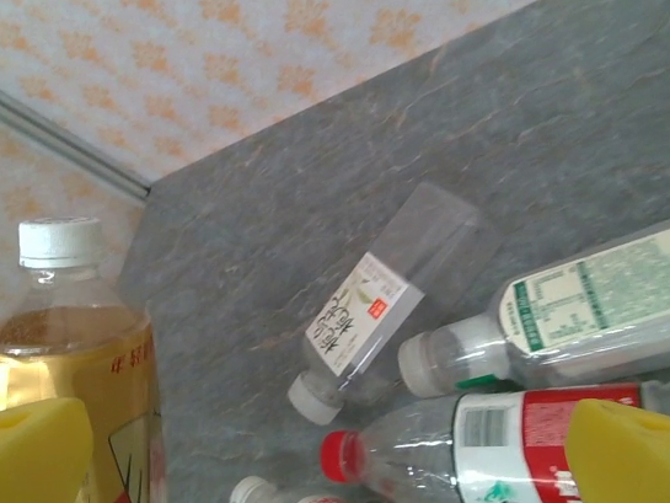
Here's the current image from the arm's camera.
<question>In a depth map coloured red for near and blue for far, would the white label @ (364, 300) be redder than the cream-capped plastic bottle @ (623, 309)? Format: JSON</question>
<answer>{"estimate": "no"}</answer>
<question>For a person standing opposite the camera and facing it, which side of the white label @ (364, 300) is the cream-capped plastic bottle @ (623, 309) on from their point of view, right or left? Format: JSON</question>
<answer>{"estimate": "left"}</answer>
<question>Suppose a radar at the camera lens pinged once. Would the echo off the cream-capped plastic bottle @ (623, 309) arrive before the echo off the white label @ (364, 300)? Format: JSON</question>
<answer>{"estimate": "yes"}</answer>
<question>Making a two-panel strip of the cream-capped plastic bottle @ (623, 309) and the white label @ (364, 300) arranged as they are in the photo, which panel goes on the right, the cream-capped plastic bottle @ (623, 309) or the white label @ (364, 300)? Format: JSON</question>
<answer>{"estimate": "the cream-capped plastic bottle"}</answer>
